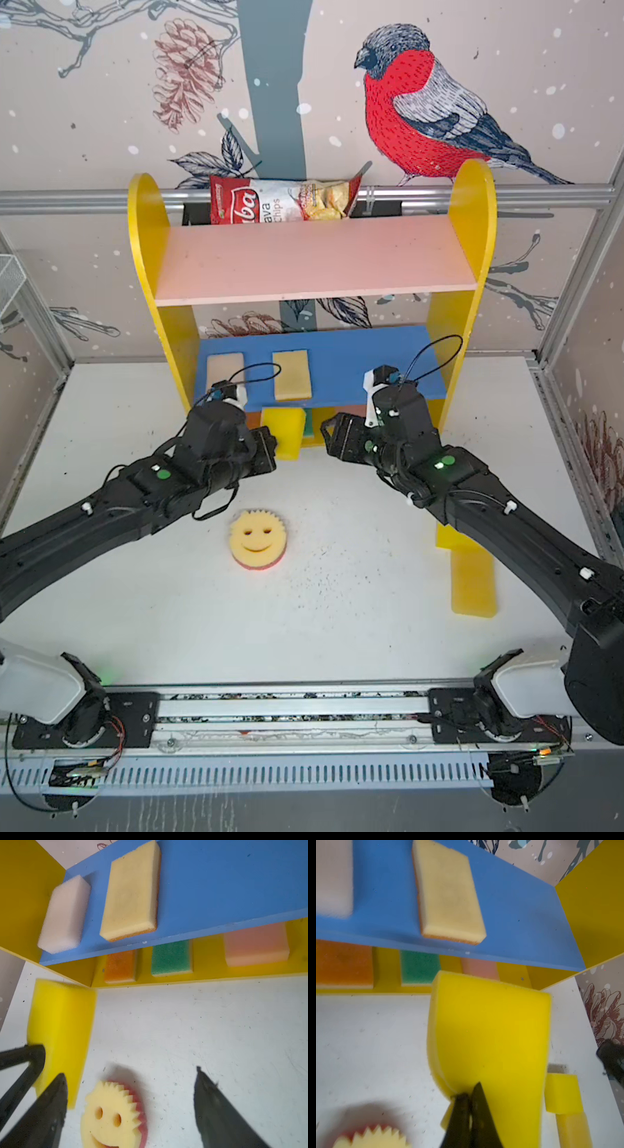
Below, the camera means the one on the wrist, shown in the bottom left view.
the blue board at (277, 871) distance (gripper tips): 0.199 m
